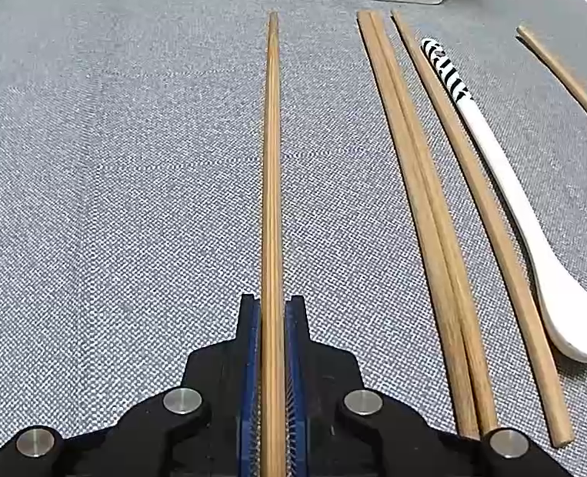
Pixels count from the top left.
**Question:** For this image, is the camera closer to the surface at [332, 223] or not, when compared with the surface at [68, 337]? Return a boolean.
**Answer:** false

**Question:** Give the depth of the surface at [141, 210] relative to the camera. Tell me briefly.
**Answer:** Roughly 15.2 cm.

**Question:** Depth of the surface at [330, 263] from the viewer? Tell me briefly.
**Answer:** The depth is 14.8 cm.

**Question:** closer to camera: the surface at [503, 231] or the surface at [421, 8]? Tell me briefly.
**Answer:** The closer one is the surface at [503, 231].

**Question:** How far is the surface at [436, 232] from me, looking through this camera? Tell me briefly.
**Answer:** 15.5 cm.

